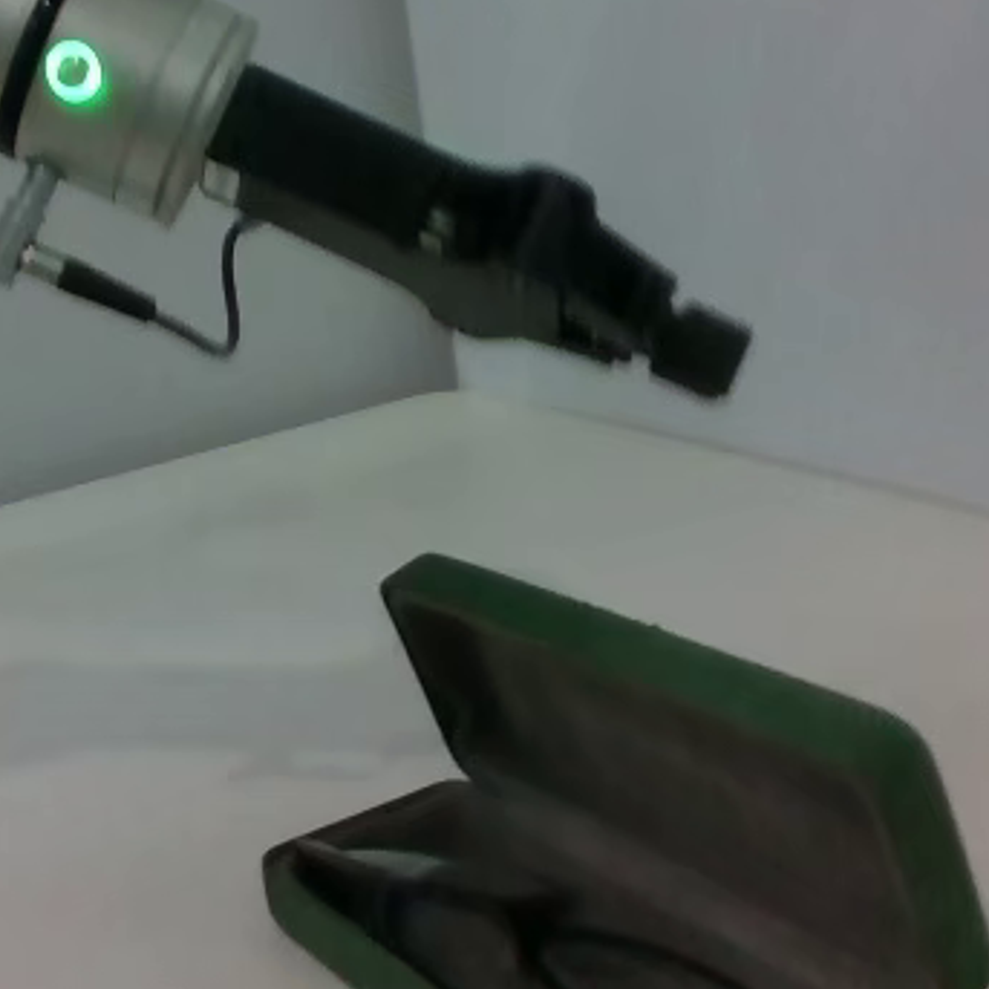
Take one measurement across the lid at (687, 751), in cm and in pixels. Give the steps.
Real size ≈ 15.5 cm
Opposite edges: (384, 584), (983, 914)
Size in pixels = √((983 - 384)² + (914 - 584)²) = 684 px
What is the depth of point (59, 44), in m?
0.392
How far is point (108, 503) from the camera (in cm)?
83.9
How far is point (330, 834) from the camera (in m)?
0.453
